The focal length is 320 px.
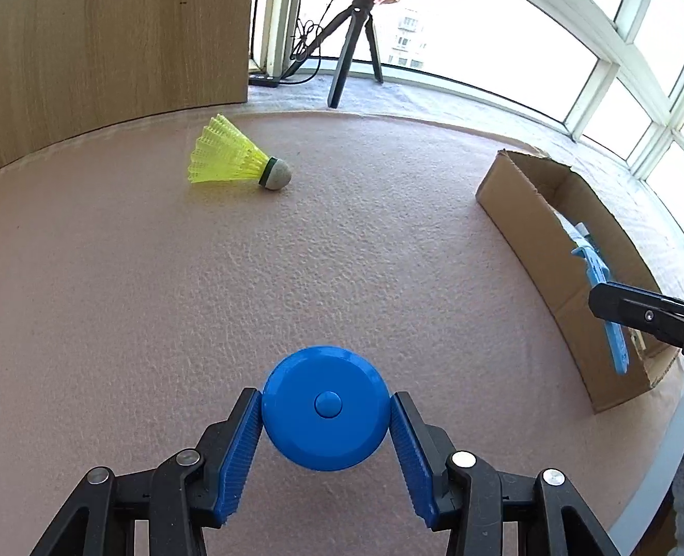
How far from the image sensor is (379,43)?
0.490 m

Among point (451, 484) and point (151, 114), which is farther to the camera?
point (151, 114)

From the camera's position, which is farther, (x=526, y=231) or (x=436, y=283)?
(x=526, y=231)

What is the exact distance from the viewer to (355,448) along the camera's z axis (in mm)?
102

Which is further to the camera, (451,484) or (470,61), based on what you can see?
(470,61)

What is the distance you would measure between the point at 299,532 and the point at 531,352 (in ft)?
0.674

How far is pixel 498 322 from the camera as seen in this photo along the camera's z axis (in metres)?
0.222

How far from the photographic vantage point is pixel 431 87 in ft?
1.832

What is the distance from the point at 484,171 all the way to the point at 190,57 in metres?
0.394

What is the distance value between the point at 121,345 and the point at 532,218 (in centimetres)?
33.1

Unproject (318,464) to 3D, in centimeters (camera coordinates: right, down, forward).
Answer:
(-0.8, 6.6, 9.9)

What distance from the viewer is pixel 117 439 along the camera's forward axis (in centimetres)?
12.3

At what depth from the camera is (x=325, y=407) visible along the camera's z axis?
10.7 cm

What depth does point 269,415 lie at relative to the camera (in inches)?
4.13

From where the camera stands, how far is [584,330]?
0.206 metres

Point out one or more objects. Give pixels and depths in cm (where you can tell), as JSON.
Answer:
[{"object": "stand", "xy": [617, 348]}, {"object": "box", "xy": [526, 219], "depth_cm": 25.5}, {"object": "round blue disc", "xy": [324, 407], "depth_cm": 10.7}, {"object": "yellow shuttlecock", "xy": [237, 159], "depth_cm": 22.6}]

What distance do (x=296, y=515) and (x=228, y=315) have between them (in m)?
0.120

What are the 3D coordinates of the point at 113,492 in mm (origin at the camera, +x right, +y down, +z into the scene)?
(-58, 53, 51)
